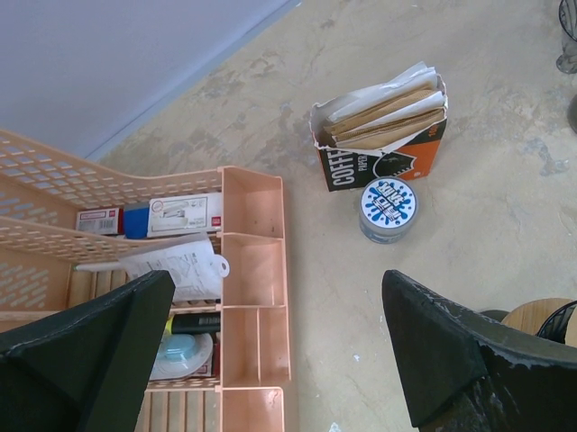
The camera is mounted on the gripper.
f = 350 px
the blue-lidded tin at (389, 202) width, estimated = 61 mm
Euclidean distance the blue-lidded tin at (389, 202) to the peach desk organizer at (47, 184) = 415 mm
